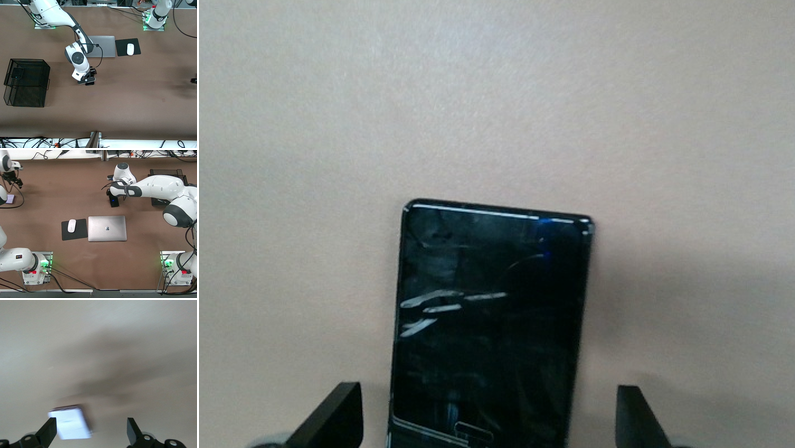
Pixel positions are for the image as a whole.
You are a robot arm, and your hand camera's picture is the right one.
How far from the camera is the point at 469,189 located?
17.0 cm

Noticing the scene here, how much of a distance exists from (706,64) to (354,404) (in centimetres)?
17.2

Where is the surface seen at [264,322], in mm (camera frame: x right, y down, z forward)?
(-98, 42, 187)

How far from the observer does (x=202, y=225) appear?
7.34 inches

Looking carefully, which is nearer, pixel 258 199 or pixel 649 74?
pixel 649 74

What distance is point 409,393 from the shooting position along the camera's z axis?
0.570ft

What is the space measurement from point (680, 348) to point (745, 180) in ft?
0.228

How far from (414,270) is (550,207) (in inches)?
2.27

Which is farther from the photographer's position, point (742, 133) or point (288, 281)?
point (288, 281)

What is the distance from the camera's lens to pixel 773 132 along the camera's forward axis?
0.505 feet

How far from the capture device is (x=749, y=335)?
0.528 feet

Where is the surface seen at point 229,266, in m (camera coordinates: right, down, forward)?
(-0.112, 0.018, 0.186)

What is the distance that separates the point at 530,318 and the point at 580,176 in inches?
2.25

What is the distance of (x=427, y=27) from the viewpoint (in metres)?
0.167

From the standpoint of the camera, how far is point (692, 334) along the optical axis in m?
0.164

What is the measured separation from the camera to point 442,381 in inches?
6.72
